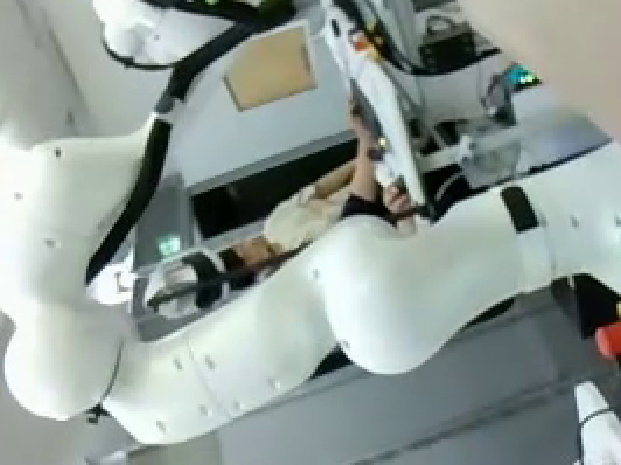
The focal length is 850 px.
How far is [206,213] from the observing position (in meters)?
6.545

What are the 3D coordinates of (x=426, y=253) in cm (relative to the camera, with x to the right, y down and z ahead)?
(11.0, 2.0, 80.9)

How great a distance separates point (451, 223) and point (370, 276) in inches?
4.21

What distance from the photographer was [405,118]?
7.884ft

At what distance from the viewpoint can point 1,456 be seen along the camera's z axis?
3101 mm

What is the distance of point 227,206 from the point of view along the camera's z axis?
257.74 inches

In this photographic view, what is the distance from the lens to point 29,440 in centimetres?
336.8

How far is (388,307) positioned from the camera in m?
0.781

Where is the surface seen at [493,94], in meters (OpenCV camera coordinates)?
(0.563, -0.429, 2.576)

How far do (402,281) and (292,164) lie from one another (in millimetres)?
5699

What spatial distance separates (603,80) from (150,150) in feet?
1.297

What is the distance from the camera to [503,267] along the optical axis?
819 millimetres

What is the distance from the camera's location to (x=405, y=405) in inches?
159.03

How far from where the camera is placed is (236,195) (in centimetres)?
653.2

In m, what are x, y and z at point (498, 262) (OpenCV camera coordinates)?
(0.183, 0.029, 0.818)
